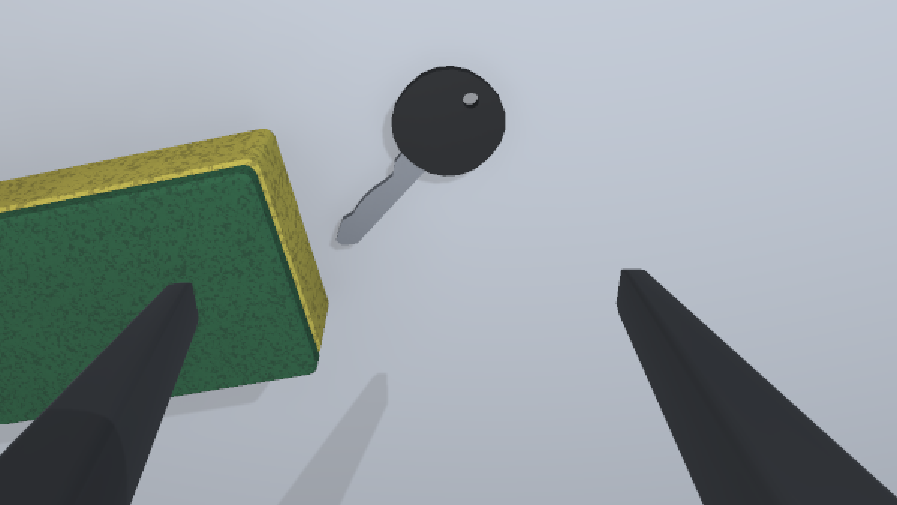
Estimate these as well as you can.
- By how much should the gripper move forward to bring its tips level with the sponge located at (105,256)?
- approximately 3.3 centimeters
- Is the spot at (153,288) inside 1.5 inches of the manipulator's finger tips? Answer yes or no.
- no
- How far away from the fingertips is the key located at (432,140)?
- approximately 5.8 centimeters
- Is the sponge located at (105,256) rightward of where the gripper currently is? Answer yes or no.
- no
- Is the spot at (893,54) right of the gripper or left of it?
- right
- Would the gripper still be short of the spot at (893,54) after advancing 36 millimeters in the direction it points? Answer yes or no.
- yes
